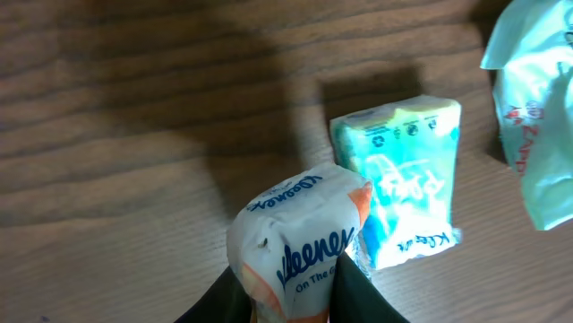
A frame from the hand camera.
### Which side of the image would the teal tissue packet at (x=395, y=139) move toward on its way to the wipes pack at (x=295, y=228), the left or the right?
left

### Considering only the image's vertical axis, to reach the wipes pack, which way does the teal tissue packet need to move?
down

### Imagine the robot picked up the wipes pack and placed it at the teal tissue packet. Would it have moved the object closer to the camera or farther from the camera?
farther

